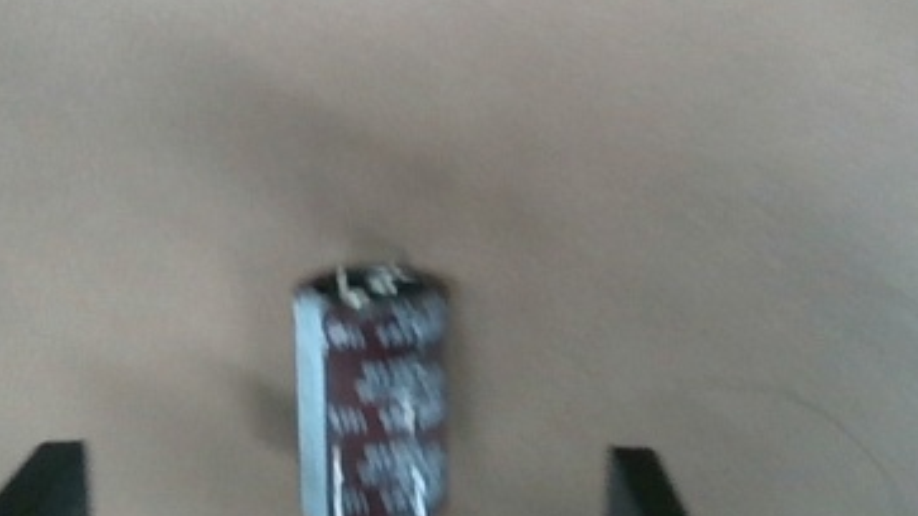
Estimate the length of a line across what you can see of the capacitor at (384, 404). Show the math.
Actual size ≈ 2.7 cm
Edge pixels: (299, 404), (443, 404)
Apparent size = 443 - 299 = 144 px
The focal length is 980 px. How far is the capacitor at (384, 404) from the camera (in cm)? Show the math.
Distance from the camera = focal length × actual size / apparent size = 980 × 2.7 / 144 = 18.4 cm
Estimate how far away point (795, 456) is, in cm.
20.8
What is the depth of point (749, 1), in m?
0.193
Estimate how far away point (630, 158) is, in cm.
20.0
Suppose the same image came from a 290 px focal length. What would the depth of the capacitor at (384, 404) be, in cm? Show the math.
Distance from the camera = focal length × actual size / apparent size = 290 × 2.7 / 144 = 5.4 cm
